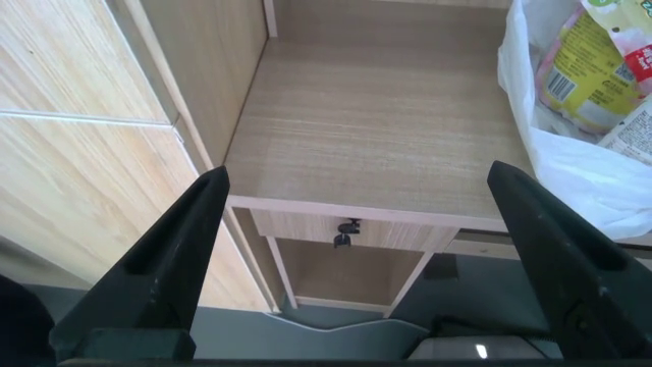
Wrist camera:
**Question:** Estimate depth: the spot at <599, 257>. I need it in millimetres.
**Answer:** The camera is 87mm from the spot at <599, 257>.

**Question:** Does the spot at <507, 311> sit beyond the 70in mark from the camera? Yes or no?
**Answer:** No

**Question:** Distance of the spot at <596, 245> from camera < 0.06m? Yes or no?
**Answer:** No

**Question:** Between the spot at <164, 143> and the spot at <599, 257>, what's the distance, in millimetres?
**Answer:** My estimate is 346mm.

